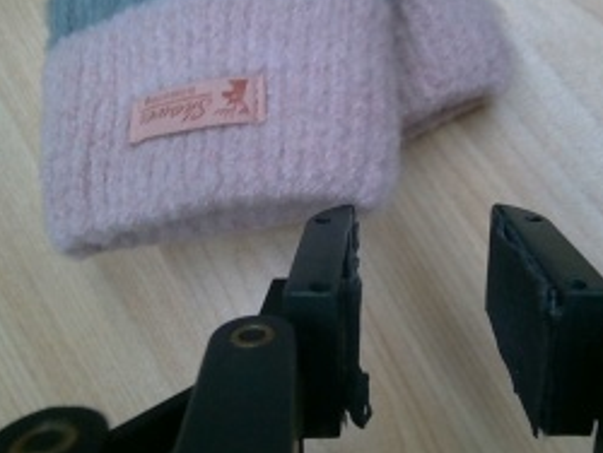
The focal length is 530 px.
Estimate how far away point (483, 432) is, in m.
0.131
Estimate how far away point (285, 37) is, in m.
0.109
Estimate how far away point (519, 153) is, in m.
0.137
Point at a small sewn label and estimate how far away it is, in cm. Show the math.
Pixel: (213, 102)
Endpoints: (132, 118), (265, 95)
Size in the image = sqrt((265 - 132)^2 + (118 - 95)^2) = 135 px
Physical size: about 2.8 cm
Depth = focal length * physical size / size in the image = 530 * 2.8 / 135 = 11.0 cm
